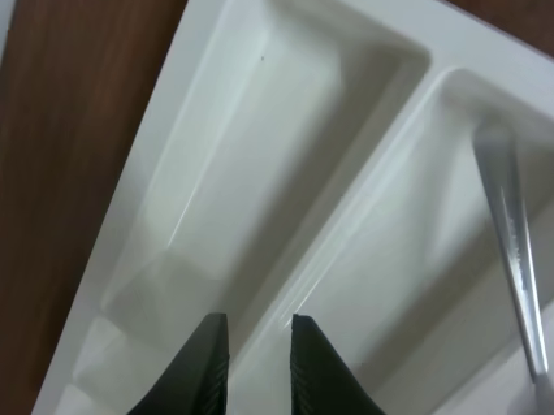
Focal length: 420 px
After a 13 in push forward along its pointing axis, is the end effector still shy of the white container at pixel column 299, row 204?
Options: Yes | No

No

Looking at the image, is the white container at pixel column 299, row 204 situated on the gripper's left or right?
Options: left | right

right

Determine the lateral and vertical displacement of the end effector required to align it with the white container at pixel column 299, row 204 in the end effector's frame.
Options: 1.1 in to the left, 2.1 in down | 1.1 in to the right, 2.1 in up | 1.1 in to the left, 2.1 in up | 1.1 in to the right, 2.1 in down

1.1 in to the right, 2.1 in down

